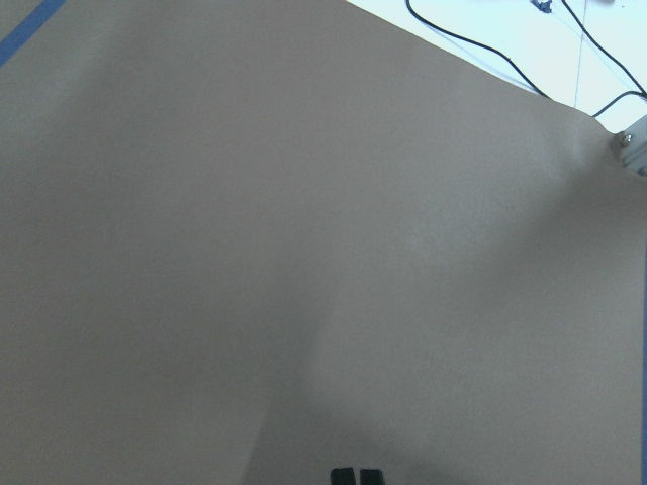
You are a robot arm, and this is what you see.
Measure how far the surface at x=477, y=170 and the surface at x=131, y=450 are from each other. Use a full sentence.
=> The direct distance between the surface at x=477, y=170 and the surface at x=131, y=450 works out to 0.242 m.
Measure how far the surface at x=26, y=246 and the surface at x=452, y=448 are from each other. Use a full sentence.
=> The direct distance between the surface at x=26, y=246 and the surface at x=452, y=448 works out to 0.216 m.
Measure how far the surface at x=334, y=275 and the surface at x=108, y=107 are from each other. Use a full sentence.
=> The direct distance between the surface at x=334, y=275 and the surface at x=108, y=107 works out to 0.147 m.
Which is closer: the surface at x=108, y=107, the surface at x=496, y=72? Use a full sentence.
=> Of the two, the surface at x=108, y=107 and the surface at x=496, y=72, the one nearest the camera is the surface at x=108, y=107.
Compute the depth of the surface at x=131, y=450 in camera coordinates. Tell me briefly.
=> The surface at x=131, y=450 sits 0.188 m from the camera.
Compare the surface at x=26, y=246 with the surface at x=477, y=170: which one is closer to the camera? Use a full sentence.
=> Out of the surface at x=26, y=246 and the surface at x=477, y=170, closest to the camera is the surface at x=26, y=246.
So how far away from us is the surface at x=452, y=448 in this picture? Use a full sentence.
=> Measured from the camera, the surface at x=452, y=448 is 0.223 m away.
